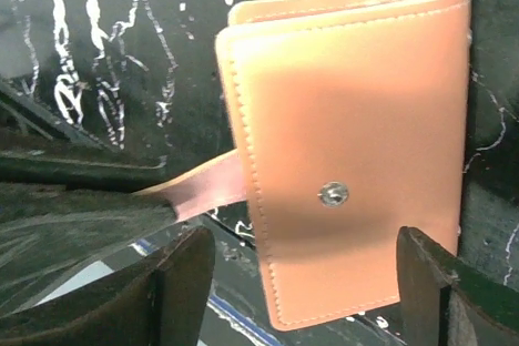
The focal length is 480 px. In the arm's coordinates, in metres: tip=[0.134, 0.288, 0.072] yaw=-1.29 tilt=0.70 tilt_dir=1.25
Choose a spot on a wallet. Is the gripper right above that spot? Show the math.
Wallet: at (344, 63)
Spot straight below the gripper: (305, 233)
Gap right in the picture ≈ 0.006 m
Gap up in the picture ≈ 0.052 m
Picture right, in the arm's axes = (cos(yaw), sin(yaw)) = (cos(-1.29), sin(-1.29)) = (0.277, -0.961)
Picture up, in the arm's axes = (-sin(yaw), cos(yaw)) = (0.961, 0.277)
Move = gap right × picture right + gap up × picture up = 0.006 × (0.277, -0.961) + 0.052 × (0.961, 0.277) = (0.052, 0.009) m
New position = tip + move = (0.134, 0.288) + (0.052, 0.009) = (0.186, 0.297) m
Distance to move = √(0.052² + 0.009²) = 0.053 m
Lined up (within 0.02 m)? 0.053 ≥ 0.02, so no
